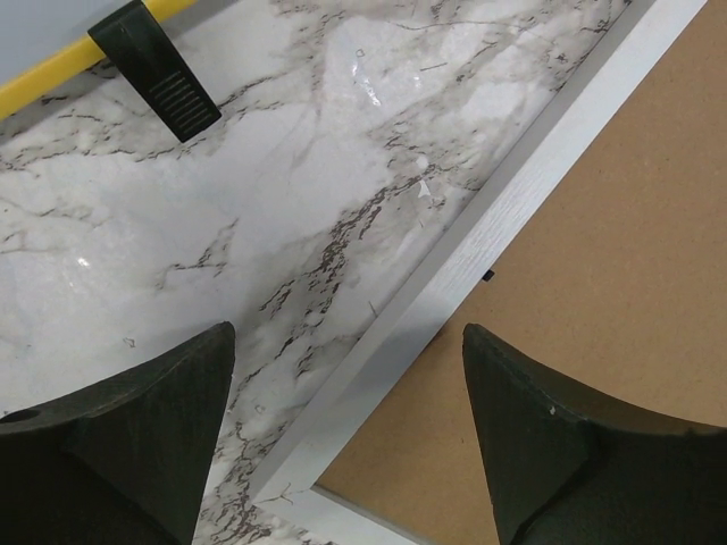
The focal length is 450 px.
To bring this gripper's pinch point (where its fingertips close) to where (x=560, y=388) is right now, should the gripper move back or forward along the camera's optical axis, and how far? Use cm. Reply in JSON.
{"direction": "back", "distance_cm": 6.0}

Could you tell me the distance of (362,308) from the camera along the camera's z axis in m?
0.163

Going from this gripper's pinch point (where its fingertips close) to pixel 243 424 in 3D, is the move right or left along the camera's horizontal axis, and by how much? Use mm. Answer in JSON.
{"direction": "left", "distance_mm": 39}

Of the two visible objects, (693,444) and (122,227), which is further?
(122,227)

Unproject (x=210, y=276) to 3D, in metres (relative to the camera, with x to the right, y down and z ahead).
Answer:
(-0.052, 0.000, 0.146)

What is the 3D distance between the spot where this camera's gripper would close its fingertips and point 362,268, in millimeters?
25

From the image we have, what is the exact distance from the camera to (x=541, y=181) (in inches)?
5.94

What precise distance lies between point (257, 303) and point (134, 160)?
0.058 metres

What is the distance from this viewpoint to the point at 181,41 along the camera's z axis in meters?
0.127

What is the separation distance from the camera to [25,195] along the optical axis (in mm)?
127

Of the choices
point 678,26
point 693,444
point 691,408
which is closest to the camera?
point 693,444

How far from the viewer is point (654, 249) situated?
0.581 ft

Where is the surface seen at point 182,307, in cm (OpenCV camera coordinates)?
(-6.1, 1.0, 14.7)

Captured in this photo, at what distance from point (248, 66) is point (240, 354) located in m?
0.094

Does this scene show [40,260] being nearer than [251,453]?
Yes

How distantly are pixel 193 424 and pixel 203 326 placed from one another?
0.044 meters

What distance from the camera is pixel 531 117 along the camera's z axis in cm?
16.0

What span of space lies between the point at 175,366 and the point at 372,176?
86mm

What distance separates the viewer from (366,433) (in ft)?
0.543

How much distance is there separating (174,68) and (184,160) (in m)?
0.038

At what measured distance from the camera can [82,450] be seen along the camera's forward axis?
0.227ft

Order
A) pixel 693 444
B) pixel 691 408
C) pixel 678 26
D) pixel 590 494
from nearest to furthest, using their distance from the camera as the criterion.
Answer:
pixel 693 444
pixel 590 494
pixel 678 26
pixel 691 408

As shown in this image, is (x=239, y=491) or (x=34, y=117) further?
(x=239, y=491)

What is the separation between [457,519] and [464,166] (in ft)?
0.479

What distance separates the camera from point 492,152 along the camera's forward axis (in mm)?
160

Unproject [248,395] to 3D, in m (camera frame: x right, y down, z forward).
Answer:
(-0.043, 0.043, 0.161)

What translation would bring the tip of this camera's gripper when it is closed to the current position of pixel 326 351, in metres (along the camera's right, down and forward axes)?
(-0.008, 0.008, 0.015)
